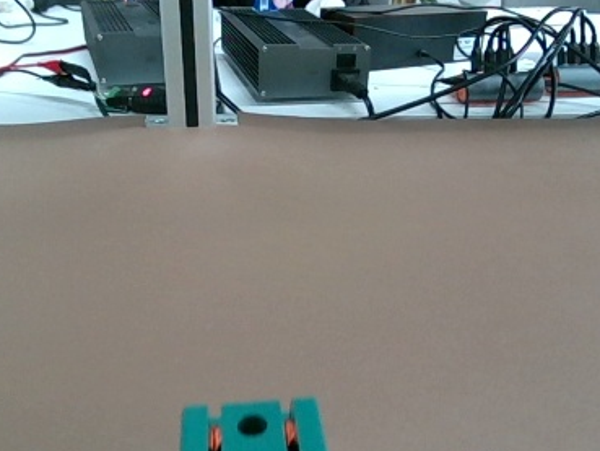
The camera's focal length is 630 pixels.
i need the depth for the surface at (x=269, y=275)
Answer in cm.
33.6 centimetres
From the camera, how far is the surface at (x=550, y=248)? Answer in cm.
37.0 centimetres
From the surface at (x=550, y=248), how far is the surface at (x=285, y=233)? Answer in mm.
158 millimetres
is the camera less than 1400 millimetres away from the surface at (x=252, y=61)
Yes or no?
yes
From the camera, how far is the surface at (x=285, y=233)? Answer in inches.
14.9 inches
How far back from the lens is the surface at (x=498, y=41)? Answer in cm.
67.4 centimetres
